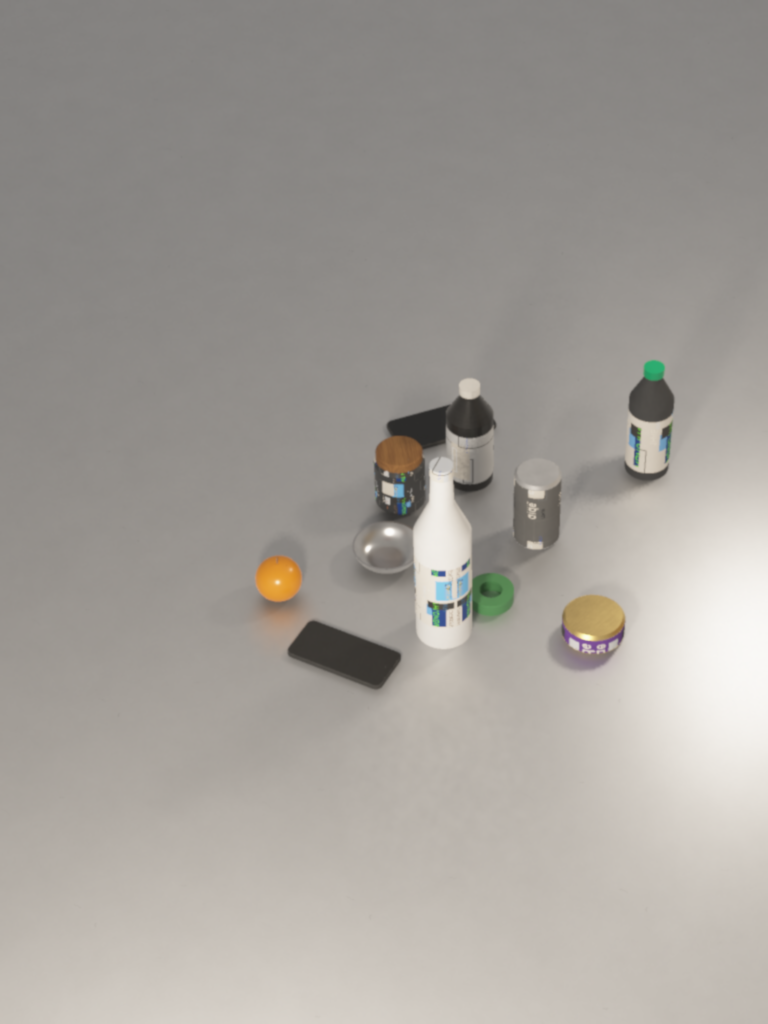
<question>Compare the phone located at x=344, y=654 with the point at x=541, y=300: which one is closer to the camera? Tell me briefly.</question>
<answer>The phone located at x=344, y=654, it seems.</answer>
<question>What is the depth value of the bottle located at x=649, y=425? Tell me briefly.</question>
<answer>2.85 meters, roughly.</answer>
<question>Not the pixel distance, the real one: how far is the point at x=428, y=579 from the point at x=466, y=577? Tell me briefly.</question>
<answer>Roughly 0.05 meters in a straight line.</answer>
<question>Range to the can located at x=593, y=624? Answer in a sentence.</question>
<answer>It's about 2.67 meters away.</answer>
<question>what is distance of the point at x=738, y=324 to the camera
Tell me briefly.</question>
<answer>Looks like 3.18 meters.</answer>
